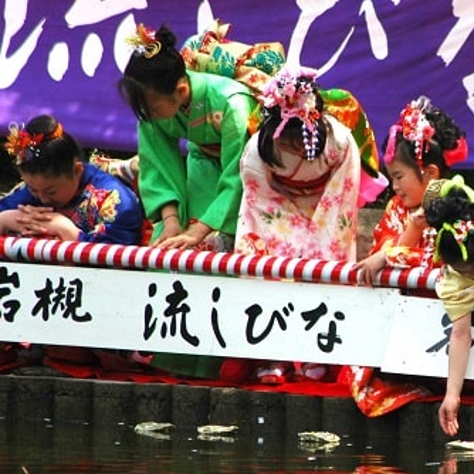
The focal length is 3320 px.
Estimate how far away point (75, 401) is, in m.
16.26
